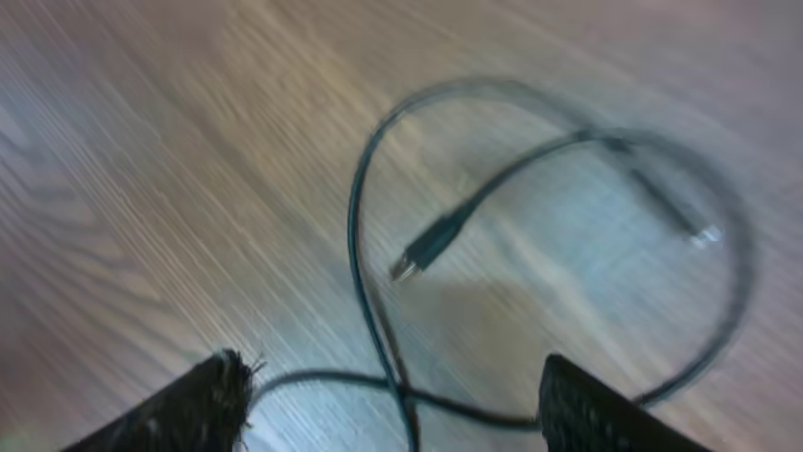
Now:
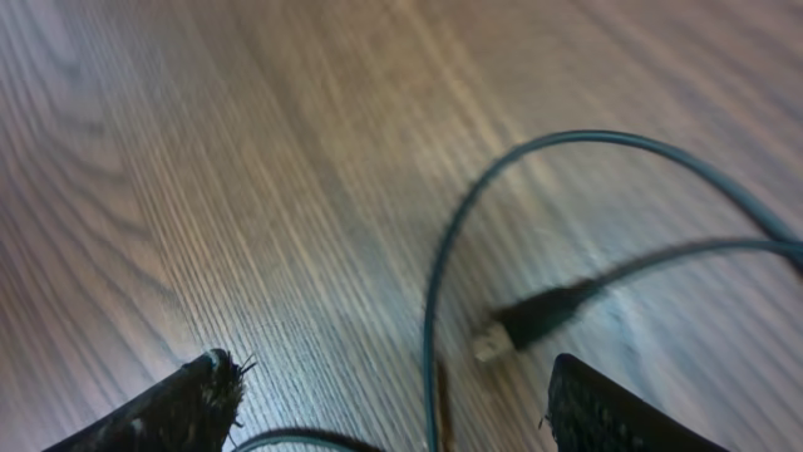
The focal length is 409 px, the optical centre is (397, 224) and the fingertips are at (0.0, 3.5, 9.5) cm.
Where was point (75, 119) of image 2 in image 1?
[46, 191]
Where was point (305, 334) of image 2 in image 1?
[273, 305]
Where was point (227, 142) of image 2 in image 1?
[171, 176]
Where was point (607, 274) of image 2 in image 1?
[473, 198]
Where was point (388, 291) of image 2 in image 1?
[323, 253]
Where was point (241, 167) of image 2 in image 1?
[187, 192]
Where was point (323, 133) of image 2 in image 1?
[243, 148]
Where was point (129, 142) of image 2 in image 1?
[96, 197]
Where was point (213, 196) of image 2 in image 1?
[173, 219]
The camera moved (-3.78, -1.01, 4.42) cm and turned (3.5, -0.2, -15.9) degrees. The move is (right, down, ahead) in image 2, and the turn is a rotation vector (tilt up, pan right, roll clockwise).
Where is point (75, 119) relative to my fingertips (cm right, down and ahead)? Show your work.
In image 1: (46, 191)
Lens distortion: small
Corrected for the turn = (46, 191) rotated by (-3.5, 0.2, 15.9) degrees = (71, 122)
Shift in x = 71 - 75 = -4 px, too small to triangulate
Estimated depth ~ 20.6 cm
Right of the camera ~ -16.5 cm
Down from the camera ~ -5.3 cm
From the fingertips = (right, down, depth) - fingertips = (-16.5, -5.3, 20.6) - (0.0, 3.5, 9.5) = (-16.5, -8.8, 11.1) cm
Between the fingers? no
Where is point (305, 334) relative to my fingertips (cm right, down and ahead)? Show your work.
In image 1: (273, 305)
Lens distortion: small
Corrected for the turn = (273, 305) rotated by (-3.5, 0.2, 15.9) degrees = (252, 293)
Shift in x = 252 - 305 = -53 px
Pixels from centre = 252 - 397 = -145 px
Depth = (focal length * move right - pixels from centre * move ahead) / shift = (409 * (-3.78) - (-145) * 4.42) / (-53) = (-1546.02 - (-640.9)) / (-53) = -905.12 / (-53) = 17.1 cm
Right of the camera = (x - centre x) * depth / focal length = (305 - 397) * 17.1 / 409 = -3.8 cm
Down from the camera = (y - centre y) * depth / focal length = (334 - 224) * 17.1 / 409 = 4.6 cm
From the fingertips = (right, down, depth) - fingertips = (-3.8, 4.6, 17.1) - (0.0, 3.5, 9.5) = (-3.8, 1.1, 7.6) cm
Between the fingers? no
